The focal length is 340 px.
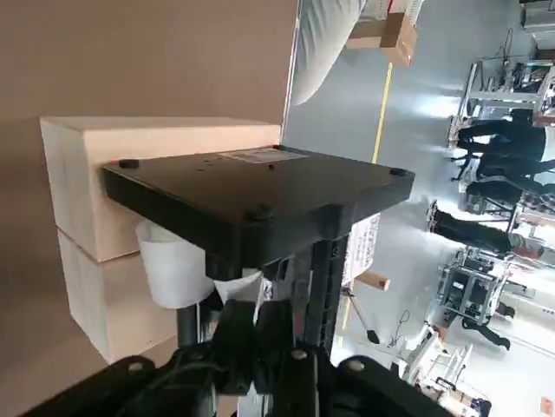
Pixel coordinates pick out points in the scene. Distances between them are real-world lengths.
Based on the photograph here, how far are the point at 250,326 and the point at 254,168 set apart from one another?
0.149 meters

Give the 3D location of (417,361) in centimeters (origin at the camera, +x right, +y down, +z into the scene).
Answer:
(83.6, 91.1, 202.7)

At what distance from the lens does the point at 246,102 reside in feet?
1.456

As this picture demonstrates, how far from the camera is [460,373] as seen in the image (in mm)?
4411

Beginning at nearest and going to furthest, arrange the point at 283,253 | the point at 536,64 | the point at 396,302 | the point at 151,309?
the point at 283,253 → the point at 151,309 → the point at 396,302 → the point at 536,64

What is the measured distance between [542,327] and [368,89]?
5.528m

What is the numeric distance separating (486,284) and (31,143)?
6.241 metres

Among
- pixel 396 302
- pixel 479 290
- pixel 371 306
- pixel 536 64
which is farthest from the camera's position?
pixel 479 290

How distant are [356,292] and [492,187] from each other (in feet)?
8.584

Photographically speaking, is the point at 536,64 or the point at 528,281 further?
the point at 528,281

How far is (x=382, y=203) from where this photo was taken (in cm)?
23.5

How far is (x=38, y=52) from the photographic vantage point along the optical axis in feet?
0.877

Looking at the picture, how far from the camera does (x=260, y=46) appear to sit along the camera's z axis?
1.427 ft

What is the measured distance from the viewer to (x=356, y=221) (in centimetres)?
21.0

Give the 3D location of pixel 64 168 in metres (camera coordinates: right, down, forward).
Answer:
(-0.168, -0.034, 0.259)

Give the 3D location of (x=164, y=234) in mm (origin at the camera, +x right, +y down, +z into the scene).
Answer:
(-75, 14, 217)

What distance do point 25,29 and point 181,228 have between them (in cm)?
22.5

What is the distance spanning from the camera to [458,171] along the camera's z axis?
4.404 metres

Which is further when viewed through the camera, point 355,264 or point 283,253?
point 355,264

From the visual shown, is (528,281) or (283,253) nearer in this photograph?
(283,253)

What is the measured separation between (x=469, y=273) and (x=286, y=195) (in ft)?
20.098

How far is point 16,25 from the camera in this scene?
0.254 meters

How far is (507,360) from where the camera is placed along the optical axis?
16.060ft
